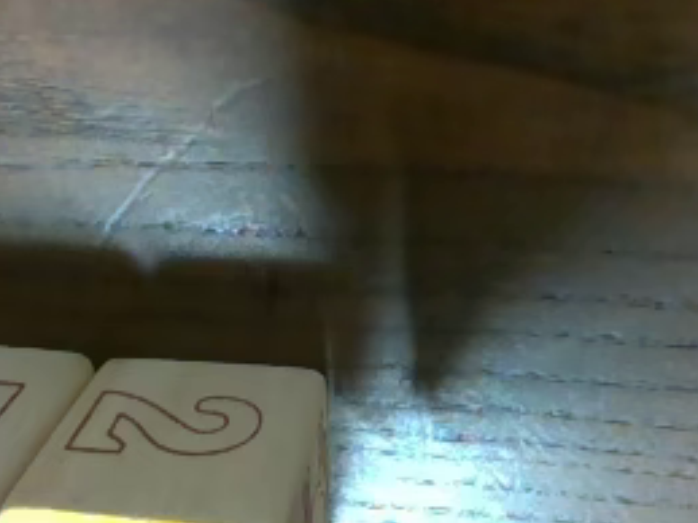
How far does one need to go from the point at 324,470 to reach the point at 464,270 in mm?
31

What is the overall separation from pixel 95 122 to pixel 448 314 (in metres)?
0.046

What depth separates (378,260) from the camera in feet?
0.336

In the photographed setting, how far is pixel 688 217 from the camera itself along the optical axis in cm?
9.6

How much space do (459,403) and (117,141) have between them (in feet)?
0.169

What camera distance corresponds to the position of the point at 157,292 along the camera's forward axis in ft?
0.351

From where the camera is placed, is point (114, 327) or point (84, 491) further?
point (114, 327)

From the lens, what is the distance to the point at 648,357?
0.339 ft

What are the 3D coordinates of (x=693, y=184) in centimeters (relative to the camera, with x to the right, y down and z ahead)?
(3.7, -0.8, 9.5)

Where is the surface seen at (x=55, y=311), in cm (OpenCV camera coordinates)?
(-3.7, 0.6, 11.0)

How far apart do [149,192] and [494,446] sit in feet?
0.173

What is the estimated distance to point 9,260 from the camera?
0.353ft

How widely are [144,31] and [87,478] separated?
4.7 cm

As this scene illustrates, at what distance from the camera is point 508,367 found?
106 mm

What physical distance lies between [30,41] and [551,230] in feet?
0.201

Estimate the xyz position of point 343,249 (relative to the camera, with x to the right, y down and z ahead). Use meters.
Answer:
(-0.001, -0.001, 0.102)

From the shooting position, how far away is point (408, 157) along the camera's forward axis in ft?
0.319

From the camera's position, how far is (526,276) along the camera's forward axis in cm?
10.1

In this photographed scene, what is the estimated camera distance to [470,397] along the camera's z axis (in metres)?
0.108
